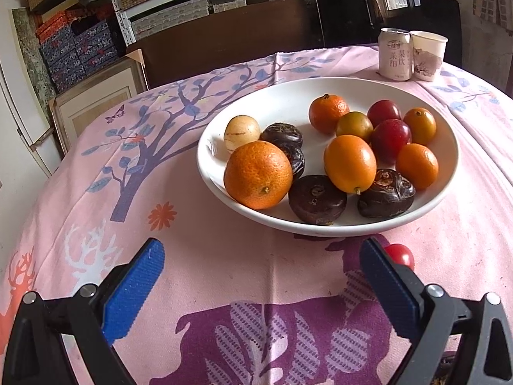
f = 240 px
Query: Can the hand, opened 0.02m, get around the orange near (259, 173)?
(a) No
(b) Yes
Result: a
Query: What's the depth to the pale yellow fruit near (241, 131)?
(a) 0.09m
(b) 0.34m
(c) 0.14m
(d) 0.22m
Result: d
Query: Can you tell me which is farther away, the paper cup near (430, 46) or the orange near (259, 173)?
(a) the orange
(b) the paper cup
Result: b
